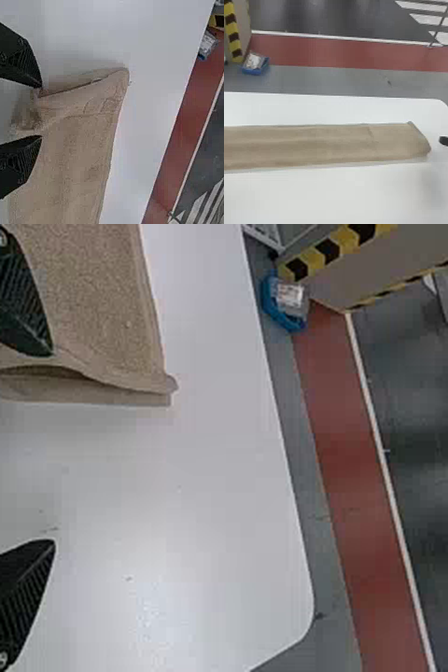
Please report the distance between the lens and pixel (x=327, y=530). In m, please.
roughly 2.08 metres
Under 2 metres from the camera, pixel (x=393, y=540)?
no
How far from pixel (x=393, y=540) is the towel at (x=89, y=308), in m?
roughly 2.74 metres
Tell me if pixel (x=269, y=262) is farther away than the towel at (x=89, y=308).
yes
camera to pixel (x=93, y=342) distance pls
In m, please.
roughly 0.29 metres
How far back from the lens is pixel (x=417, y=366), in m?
roughly 4.13 metres
